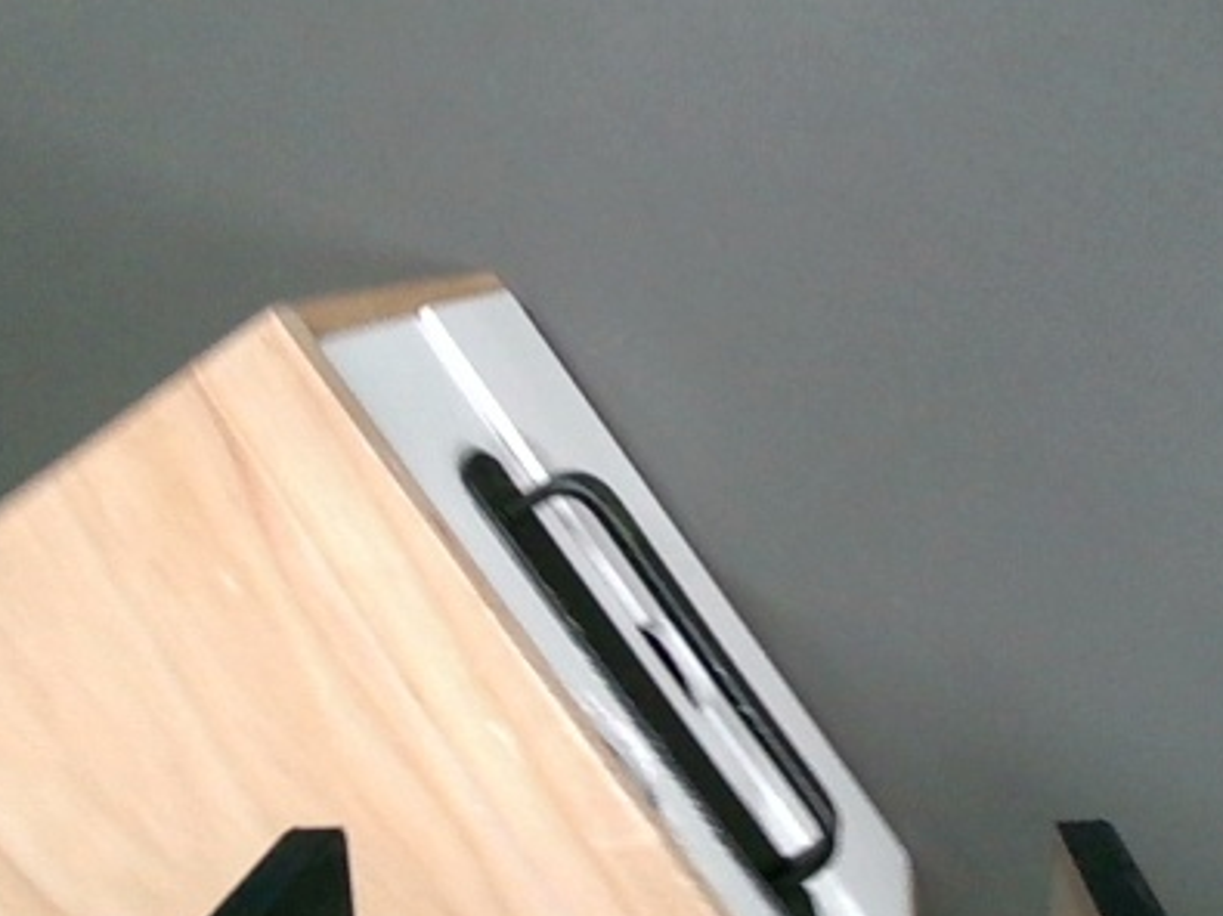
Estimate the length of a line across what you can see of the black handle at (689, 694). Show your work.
Actual size ≈ 16.5 cm
Opposite edges: (537, 485), (816, 868)
Size in pixels = √((816 − 537)² + (868 − 485)²) = 474 px
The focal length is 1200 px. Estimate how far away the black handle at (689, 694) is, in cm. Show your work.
Depth = focal length × actual size / size in pixels = 1200 × 16.5 / 474 = 41.8 cm
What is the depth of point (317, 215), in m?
0.546
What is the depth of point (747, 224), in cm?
53.2
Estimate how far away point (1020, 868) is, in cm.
57.9
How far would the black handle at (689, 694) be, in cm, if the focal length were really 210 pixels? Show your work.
Depth = focal length × actual size / size in pixels = 210 × 16.5 / 474 = 7.3 cm
